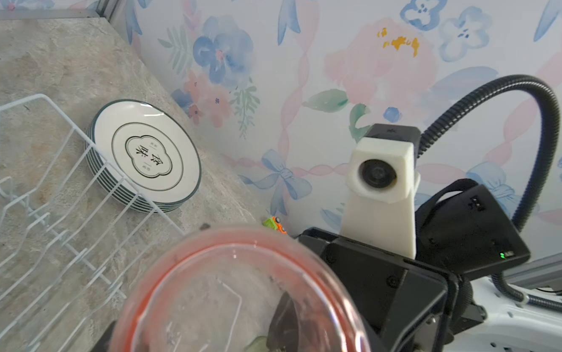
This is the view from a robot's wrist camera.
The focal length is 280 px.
What is the distance between the camera and pixel (338, 339)?

The depth is 7.2 cm.

I want to know how far pixel (184, 114) is from the camera.

Estimated at 64.3 cm.

Check whether the distance from the camera to pixel (282, 144) is below 100 cm.

yes

Which sits closer to the camera, pixel (223, 339) or pixel (100, 260), in this frame?

Should be pixel (223, 339).

I want to know how far pixel (511, 128) is from the camera.

58.4 cm, roughly.

Pixel (282, 144) is how far from pixel (338, 339)?

Around 62.7 cm, point to point.

Checking: how far is pixel (275, 31) from my camera right now?

Somewhere near 58.9 cm.

